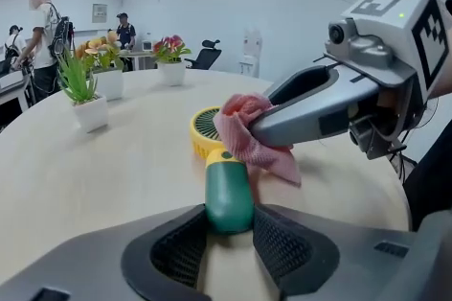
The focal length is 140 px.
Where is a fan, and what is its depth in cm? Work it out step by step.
Location: (228, 191)
Edge pixels: (206, 173), (245, 165)
Apparent size = sqrt((245 - 206)^2 + (173 - 165)^2) = 40 px
Actual size: about 3.3 cm
Distance = focal length * actual size / apparent size = 140 * 3.3 / 40 = 11.6 cm
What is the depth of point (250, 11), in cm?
217.8
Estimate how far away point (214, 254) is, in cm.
8.6
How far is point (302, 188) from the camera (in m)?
0.148
